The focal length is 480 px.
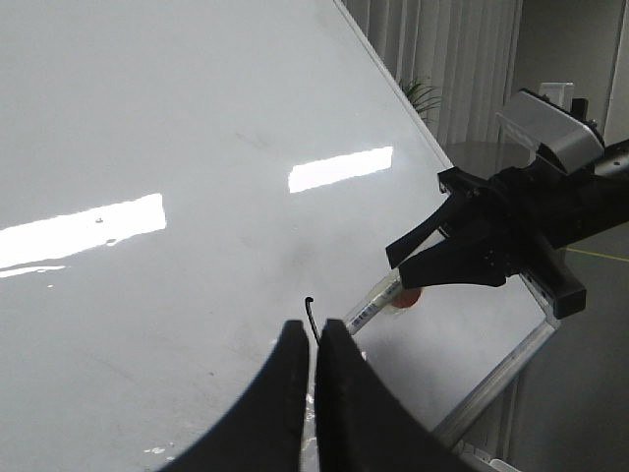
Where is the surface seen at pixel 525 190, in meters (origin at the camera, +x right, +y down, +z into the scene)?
(0.142, -0.018, 0.331)

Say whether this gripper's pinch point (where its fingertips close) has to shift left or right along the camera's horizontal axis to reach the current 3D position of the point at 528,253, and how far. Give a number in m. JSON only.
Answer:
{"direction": "right", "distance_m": 0.138}

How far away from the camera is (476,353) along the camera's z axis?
0.51 metres

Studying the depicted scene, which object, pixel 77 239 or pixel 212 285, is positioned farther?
pixel 212 285

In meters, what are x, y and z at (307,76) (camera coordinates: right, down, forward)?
(-0.010, -0.171, 0.594)

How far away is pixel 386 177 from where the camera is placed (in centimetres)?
58.7

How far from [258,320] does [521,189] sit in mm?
209

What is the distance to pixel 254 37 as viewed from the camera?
56.1cm

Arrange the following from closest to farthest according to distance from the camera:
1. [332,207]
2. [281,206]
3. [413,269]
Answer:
[413,269]
[281,206]
[332,207]

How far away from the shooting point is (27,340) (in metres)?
0.27

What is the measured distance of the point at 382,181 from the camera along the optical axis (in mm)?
576

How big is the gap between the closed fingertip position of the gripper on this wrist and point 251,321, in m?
0.25

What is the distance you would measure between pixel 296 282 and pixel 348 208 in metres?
0.13

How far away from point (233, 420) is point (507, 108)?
287 millimetres

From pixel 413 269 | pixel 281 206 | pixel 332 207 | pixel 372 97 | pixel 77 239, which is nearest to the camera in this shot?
pixel 77 239

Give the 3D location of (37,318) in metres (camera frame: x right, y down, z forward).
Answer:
(-0.155, 0.057, 0.274)

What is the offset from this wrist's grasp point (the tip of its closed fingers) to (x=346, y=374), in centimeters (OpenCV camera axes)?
(0.6, -0.5, -3.0)

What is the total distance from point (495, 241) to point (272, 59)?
35.2 cm

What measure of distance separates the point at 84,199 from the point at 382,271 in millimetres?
280

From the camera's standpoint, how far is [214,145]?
1.410ft

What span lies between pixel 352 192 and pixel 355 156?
0.06 m

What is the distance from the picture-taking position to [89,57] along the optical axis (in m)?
0.39

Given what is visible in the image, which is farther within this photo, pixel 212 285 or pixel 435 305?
pixel 435 305

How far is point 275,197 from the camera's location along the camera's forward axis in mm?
446

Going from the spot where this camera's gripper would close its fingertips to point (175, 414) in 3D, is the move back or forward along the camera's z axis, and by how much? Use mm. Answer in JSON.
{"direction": "forward", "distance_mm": 176}

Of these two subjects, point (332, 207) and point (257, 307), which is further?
point (332, 207)

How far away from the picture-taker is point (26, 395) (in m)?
0.25
